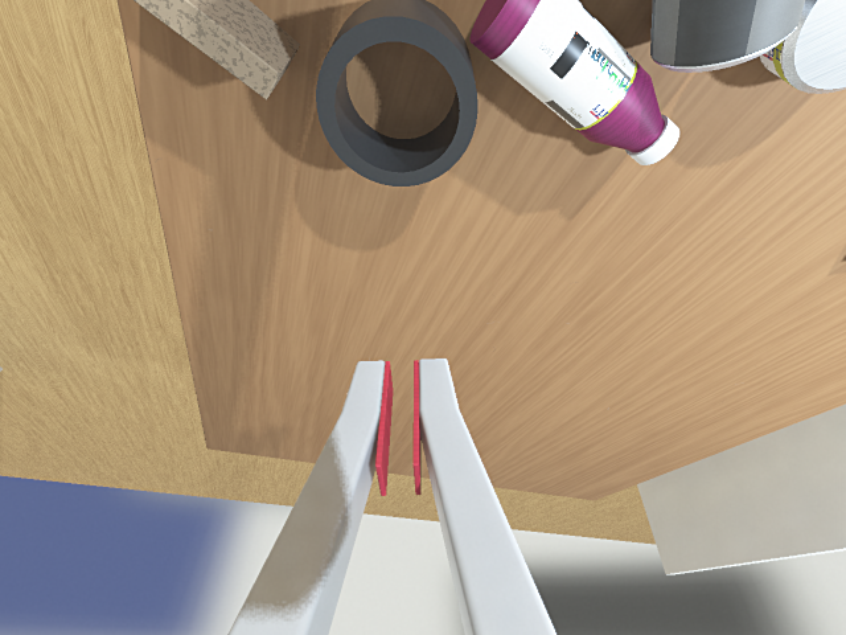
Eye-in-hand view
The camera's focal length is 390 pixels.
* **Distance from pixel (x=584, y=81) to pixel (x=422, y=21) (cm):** 10 centimetres
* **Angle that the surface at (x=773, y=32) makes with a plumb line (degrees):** 73 degrees
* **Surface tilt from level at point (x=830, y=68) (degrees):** 0 degrees
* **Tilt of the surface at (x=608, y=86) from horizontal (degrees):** 18 degrees
